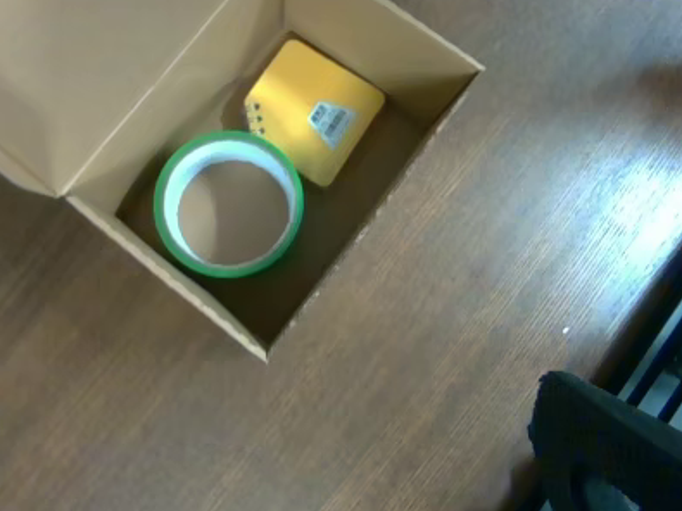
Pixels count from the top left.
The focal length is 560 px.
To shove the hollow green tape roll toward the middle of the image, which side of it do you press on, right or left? left
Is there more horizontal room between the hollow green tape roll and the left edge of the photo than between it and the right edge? no
